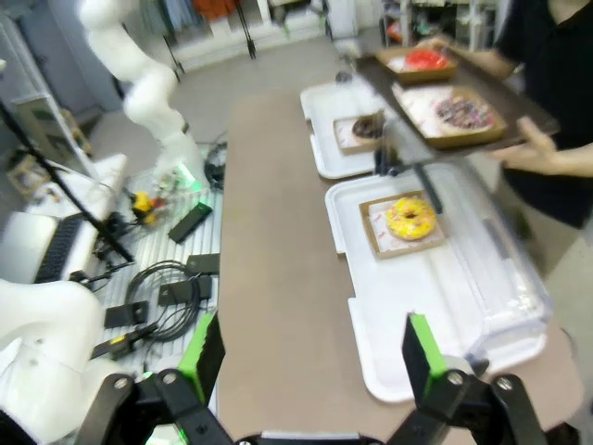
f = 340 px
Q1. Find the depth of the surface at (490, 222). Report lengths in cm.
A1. 39.9 cm

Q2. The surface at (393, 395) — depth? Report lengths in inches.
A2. 16.8 in

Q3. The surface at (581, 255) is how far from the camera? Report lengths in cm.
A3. 131.9 cm

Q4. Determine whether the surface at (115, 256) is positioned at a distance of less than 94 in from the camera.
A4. yes

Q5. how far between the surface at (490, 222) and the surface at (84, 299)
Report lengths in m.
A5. 0.571 m

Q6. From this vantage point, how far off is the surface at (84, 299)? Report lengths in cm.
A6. 40.3 cm

